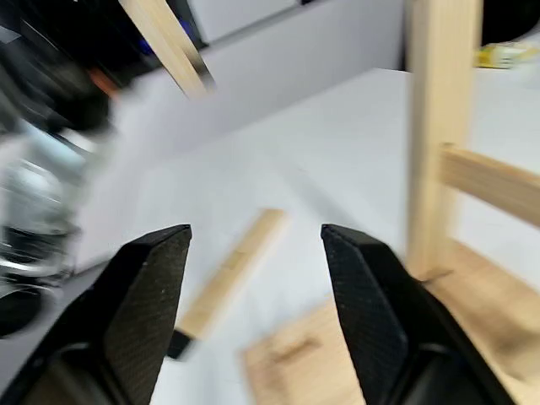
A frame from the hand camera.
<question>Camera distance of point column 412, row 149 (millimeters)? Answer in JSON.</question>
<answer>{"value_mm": 180}</answer>
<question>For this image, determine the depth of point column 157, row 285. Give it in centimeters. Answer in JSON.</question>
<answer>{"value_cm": 7.4}</answer>
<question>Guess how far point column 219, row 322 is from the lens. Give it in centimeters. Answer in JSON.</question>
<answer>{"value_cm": 29.0}</answer>
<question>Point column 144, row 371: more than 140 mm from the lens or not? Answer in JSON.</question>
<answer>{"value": false}</answer>
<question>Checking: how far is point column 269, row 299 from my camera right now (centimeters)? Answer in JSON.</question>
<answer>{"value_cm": 29.2}</answer>
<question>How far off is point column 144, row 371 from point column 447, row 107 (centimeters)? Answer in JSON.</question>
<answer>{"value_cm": 20.4}</answer>
